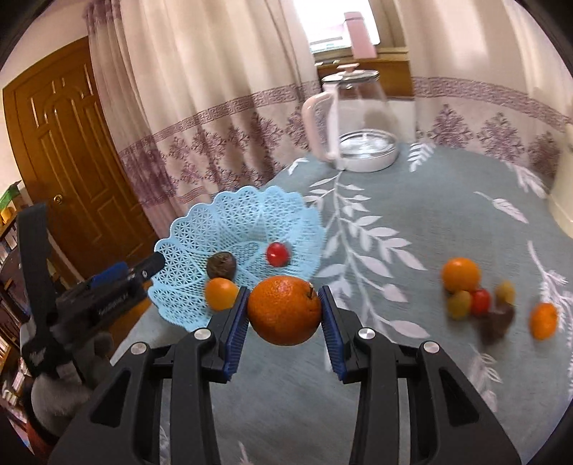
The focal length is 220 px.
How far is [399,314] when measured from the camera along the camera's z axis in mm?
182

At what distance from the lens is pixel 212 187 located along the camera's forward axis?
1025mm

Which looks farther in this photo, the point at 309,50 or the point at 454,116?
the point at 309,50

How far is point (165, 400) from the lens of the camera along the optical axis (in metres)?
0.158

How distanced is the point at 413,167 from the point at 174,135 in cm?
111.9

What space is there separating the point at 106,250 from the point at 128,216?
321 millimetres

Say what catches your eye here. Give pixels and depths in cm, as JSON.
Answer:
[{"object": "large orange", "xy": [284, 310], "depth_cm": 9.4}, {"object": "blue basket", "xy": [236, 229], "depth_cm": 31.2}, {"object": "desk", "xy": [394, 286], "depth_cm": 20.7}]

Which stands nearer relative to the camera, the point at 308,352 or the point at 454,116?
the point at 308,352

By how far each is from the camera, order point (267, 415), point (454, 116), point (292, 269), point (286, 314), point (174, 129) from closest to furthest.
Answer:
1. point (286, 314)
2. point (267, 415)
3. point (292, 269)
4. point (454, 116)
5. point (174, 129)

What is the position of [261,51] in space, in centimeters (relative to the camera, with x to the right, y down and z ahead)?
(-6.5, -52.5, 46.0)

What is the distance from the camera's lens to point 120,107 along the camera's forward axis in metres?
0.893

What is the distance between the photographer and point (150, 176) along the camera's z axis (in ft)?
3.895

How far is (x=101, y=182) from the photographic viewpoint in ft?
3.819

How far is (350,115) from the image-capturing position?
1.185 ft

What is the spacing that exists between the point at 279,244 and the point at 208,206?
12.2cm

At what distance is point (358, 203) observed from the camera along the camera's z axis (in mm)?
318

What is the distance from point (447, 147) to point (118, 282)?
60.6 cm

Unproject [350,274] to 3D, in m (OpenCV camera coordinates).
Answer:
(0.073, 0.043, 0.235)
